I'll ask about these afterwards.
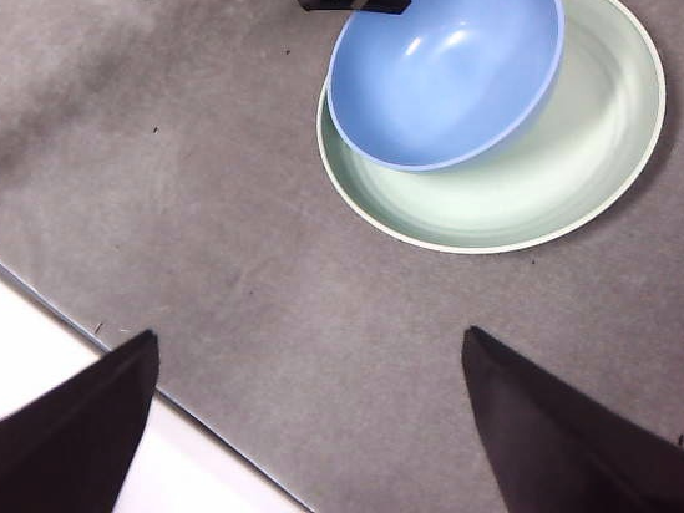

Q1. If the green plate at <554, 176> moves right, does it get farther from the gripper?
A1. yes

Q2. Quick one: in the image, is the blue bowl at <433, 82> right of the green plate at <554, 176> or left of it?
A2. left

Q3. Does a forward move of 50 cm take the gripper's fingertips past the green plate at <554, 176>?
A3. yes

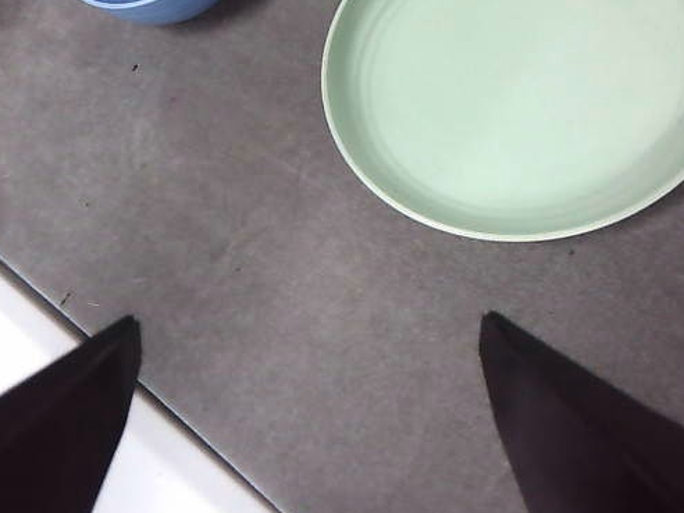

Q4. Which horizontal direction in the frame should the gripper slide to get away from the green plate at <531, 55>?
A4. left

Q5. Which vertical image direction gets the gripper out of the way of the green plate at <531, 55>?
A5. down

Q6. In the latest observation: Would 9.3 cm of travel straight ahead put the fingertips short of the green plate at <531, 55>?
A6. yes

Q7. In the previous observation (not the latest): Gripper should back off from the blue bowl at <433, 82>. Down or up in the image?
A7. down

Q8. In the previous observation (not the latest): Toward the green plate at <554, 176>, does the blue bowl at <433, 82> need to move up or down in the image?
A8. down

